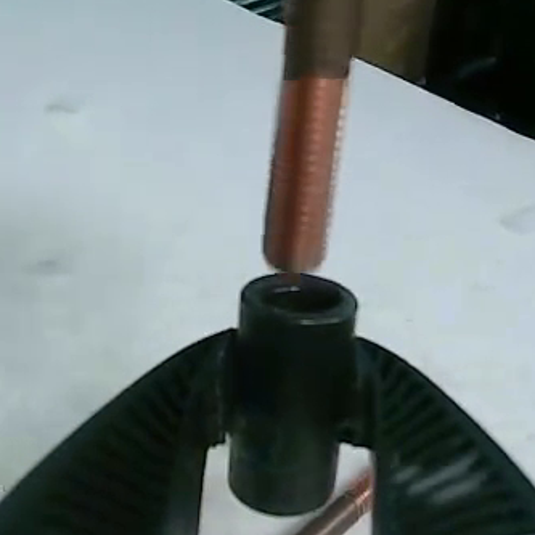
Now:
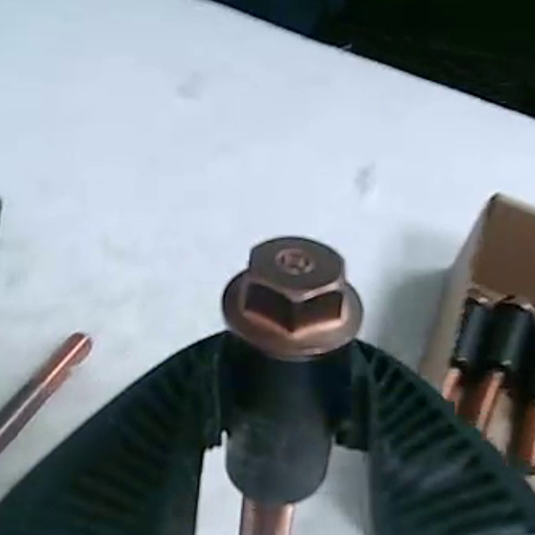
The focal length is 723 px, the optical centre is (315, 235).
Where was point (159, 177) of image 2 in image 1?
[483, 305]
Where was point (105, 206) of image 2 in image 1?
[427, 324]
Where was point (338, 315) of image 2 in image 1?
moved
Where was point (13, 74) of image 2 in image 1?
[350, 184]
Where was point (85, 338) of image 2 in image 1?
hidden
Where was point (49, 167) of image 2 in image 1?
[376, 275]
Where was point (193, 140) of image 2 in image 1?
[518, 273]
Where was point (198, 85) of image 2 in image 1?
[524, 220]
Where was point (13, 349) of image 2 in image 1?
hidden
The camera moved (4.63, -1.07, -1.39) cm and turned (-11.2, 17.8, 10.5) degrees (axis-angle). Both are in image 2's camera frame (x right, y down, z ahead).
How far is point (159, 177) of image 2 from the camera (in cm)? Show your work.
Same point in image 1: (483, 305)
Lens distortion: small
With the camera's turn undone = (483, 305) rotated by (11.2, -17.8, -10.5) degrees = (253, 152)
Shift in x = 253 - 159 = 94 px
Pixels from centre = 253 - 315 = -62 px
Depth = (focal length · move right - pixels from centre · move ahead) / shift = (723 · 4.63 - (-62) · (-1.39)) / 94 = (3347.49 - 86.18) / 94 = 3261.31 / 94 = 34.7 cm
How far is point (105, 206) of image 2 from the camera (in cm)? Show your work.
Same point in image 1: (427, 324)
Lens distortion: small
With the camera's turn undone = (427, 324) rotated by (11.2, -17.8, -10.5) degrees = (202, 181)
Shift in x = 202 - 105 = 97 px
Pixels from centre = 202 - 315 = -113 px
Depth = (focal length · move right - pixels from centre · move ahead) / shift = (723 · 4.63 - (-113) · (-1.39)) / 97 = (3347.49 - 157.07) / 97 = 3190.42 / 97 = 32.9 cm
